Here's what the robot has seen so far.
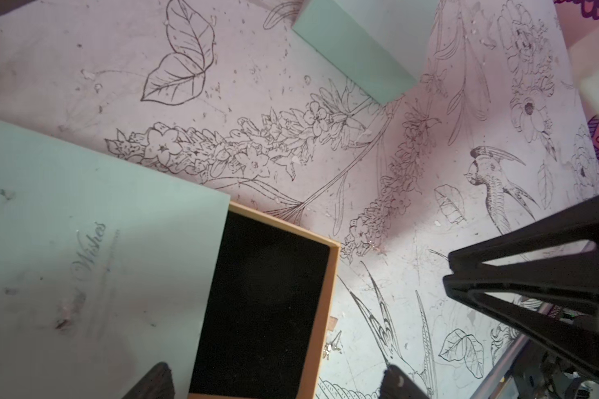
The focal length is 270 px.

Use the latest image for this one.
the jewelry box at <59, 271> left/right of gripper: left
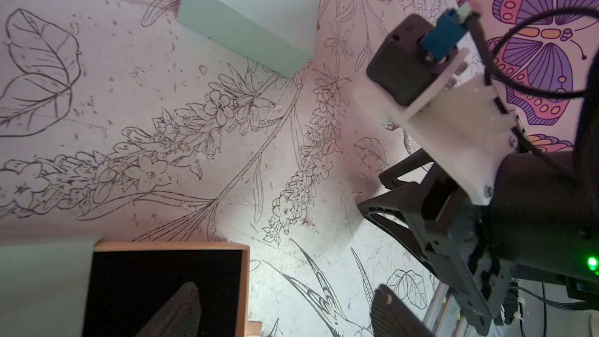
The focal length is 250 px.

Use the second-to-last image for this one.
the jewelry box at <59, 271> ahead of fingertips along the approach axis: 2 centimetres
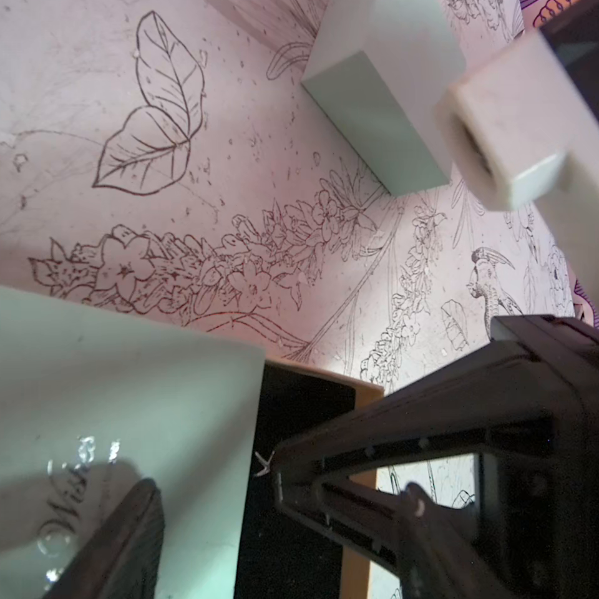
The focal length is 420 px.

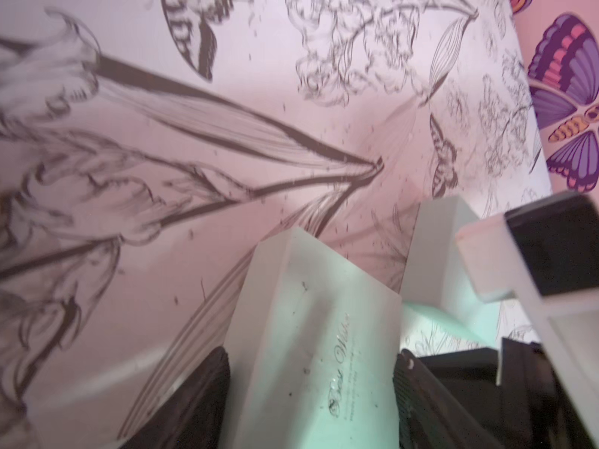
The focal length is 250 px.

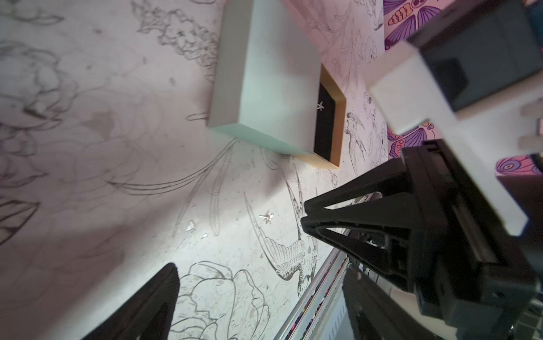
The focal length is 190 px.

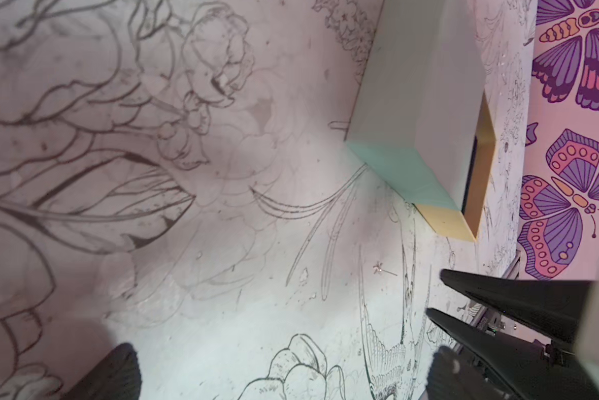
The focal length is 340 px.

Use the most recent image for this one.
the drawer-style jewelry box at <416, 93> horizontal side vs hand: right
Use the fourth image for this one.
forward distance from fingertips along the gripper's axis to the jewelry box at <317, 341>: 1 centimetre
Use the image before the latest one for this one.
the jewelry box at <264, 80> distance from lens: 13 centimetres
